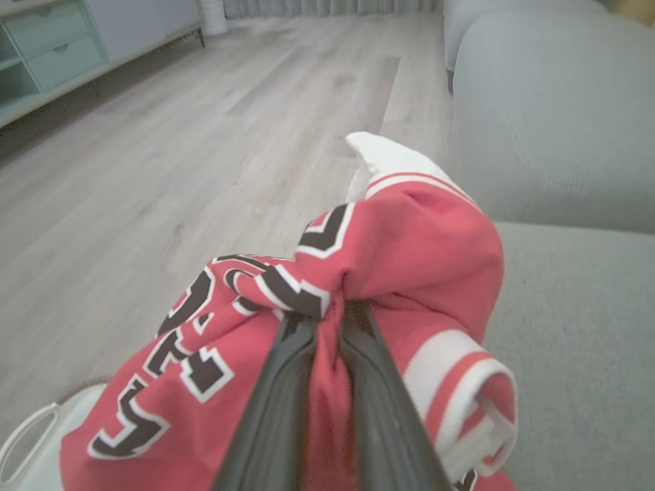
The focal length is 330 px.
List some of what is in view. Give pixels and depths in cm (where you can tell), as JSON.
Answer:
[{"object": "garment", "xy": [409, 252]}, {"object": "floor", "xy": [95, 170], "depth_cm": 128.2}]

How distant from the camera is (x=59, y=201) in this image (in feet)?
3.75

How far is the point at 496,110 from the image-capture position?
0.66m

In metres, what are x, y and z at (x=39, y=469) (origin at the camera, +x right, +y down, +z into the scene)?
(-0.397, 0.309, 0.423)

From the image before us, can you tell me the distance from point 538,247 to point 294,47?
8.256 feet

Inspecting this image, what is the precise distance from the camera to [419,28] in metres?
2.56

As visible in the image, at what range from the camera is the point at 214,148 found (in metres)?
1.33

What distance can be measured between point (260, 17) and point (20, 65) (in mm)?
2521

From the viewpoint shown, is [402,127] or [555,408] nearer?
[555,408]

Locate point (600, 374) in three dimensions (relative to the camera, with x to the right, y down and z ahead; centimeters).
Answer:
(18.2, 8.6, 21.3)

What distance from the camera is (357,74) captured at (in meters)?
1.85

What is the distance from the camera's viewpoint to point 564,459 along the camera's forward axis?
180mm

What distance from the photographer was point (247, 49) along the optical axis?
2.42 m

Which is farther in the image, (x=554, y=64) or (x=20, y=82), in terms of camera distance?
(x=20, y=82)

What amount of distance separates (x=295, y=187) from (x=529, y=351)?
93.2cm

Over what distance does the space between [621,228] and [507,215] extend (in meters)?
0.14

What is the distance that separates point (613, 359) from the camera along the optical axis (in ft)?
0.72

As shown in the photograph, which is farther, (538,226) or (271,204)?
(271,204)
